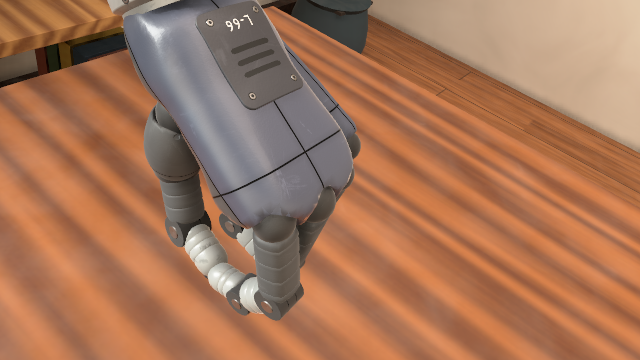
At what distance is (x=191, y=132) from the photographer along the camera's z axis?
0.20m

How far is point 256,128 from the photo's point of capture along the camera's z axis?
19.6cm

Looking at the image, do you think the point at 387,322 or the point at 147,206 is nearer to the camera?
the point at 387,322

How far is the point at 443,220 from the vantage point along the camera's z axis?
18.96 inches

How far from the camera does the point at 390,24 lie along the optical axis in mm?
2726

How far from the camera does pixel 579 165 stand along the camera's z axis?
6.835 ft

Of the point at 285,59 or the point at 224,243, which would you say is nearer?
the point at 285,59

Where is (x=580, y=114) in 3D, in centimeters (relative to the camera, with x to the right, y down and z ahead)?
(114.7, -28.8, 233.6)

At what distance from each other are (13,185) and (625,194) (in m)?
2.11

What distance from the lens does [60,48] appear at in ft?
4.25

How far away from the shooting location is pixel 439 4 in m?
2.52

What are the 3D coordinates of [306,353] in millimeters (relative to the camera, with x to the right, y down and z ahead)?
(-9, 116, 353)

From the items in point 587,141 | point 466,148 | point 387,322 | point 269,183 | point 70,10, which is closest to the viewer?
point 269,183

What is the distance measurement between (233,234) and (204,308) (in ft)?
0.45

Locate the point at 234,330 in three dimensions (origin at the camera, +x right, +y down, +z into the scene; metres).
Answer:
(-0.057, 0.101, 0.355)

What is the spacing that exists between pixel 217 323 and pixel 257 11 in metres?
0.22

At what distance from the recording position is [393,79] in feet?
2.17

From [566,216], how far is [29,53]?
1.64 m

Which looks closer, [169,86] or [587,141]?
[169,86]

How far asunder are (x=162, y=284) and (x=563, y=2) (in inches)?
89.70

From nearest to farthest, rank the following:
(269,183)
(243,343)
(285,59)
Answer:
(269,183), (285,59), (243,343)

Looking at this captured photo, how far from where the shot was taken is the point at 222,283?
0.820 feet

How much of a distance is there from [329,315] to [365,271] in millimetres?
54
